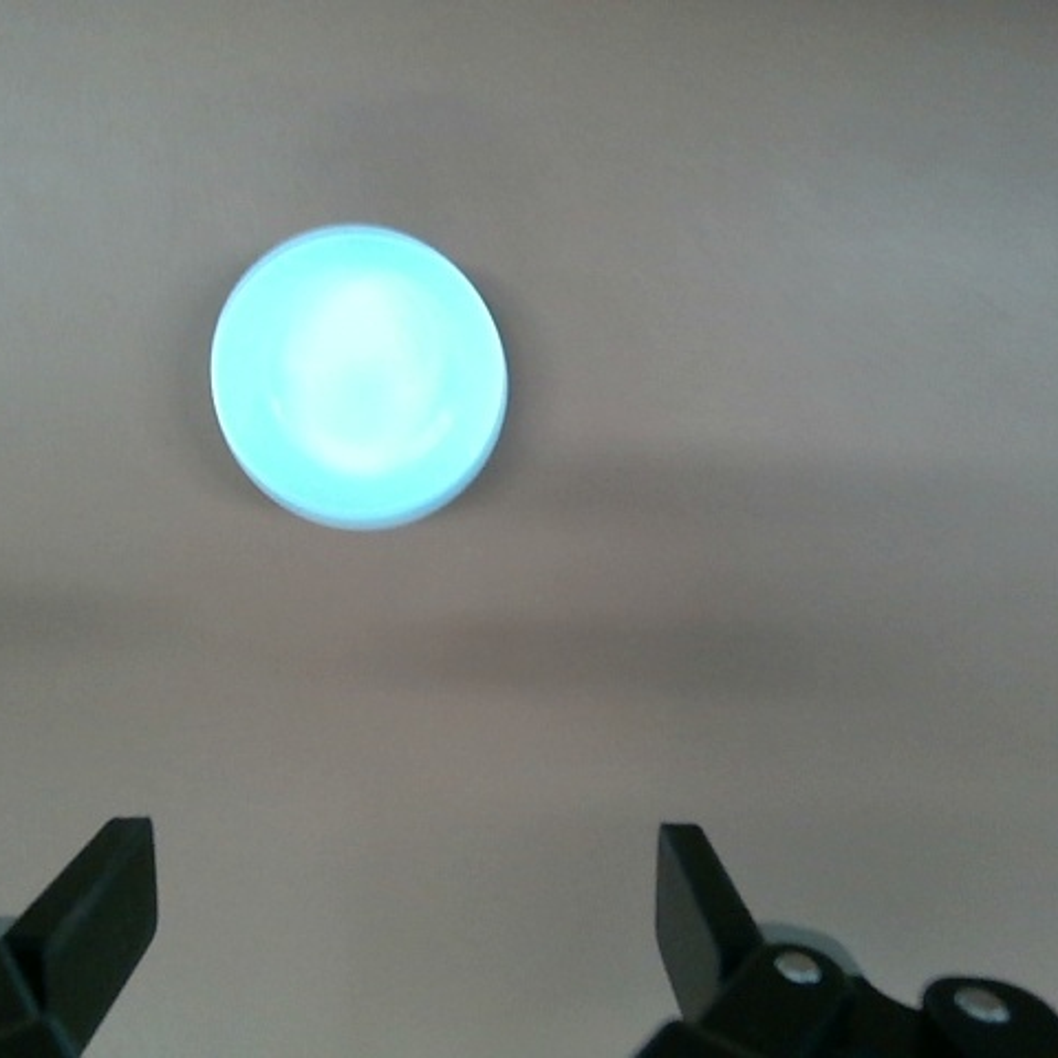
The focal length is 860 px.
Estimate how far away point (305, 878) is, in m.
0.452
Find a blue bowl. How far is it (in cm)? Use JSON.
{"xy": [358, 380], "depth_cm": 38.6}
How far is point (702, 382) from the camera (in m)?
0.405
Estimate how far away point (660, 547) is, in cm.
42.3
